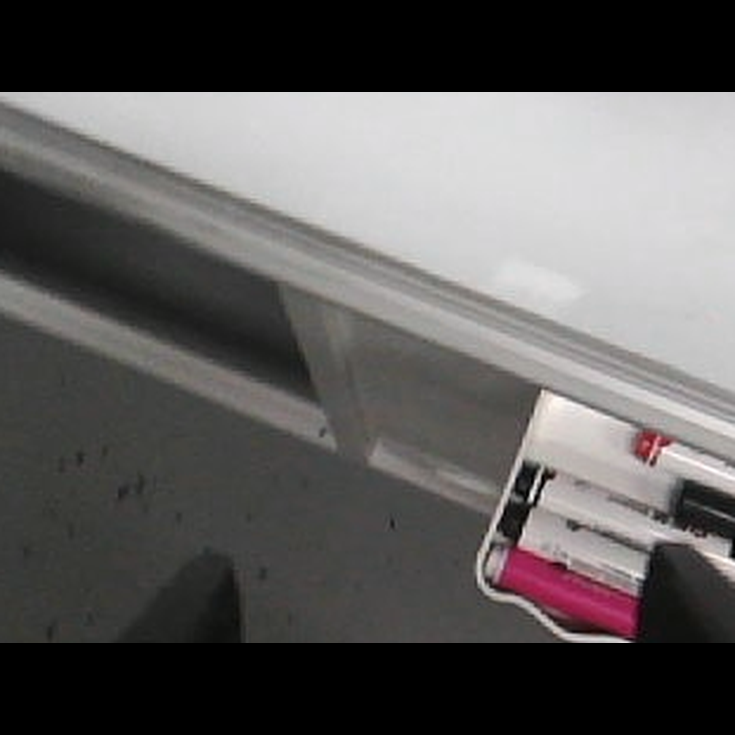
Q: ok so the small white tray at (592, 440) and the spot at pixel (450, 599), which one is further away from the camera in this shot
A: The spot at pixel (450, 599) sits farther back.
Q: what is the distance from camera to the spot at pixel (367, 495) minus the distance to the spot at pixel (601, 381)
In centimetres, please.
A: 85.1 cm more distance.
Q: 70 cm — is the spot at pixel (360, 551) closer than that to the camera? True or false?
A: False.
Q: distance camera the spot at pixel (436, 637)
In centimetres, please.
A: It's 110.5 cm away.
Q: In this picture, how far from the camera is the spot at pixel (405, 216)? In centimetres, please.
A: Maybe 29.2 cm.
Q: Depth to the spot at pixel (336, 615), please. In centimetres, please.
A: Looks like 111.7 cm.
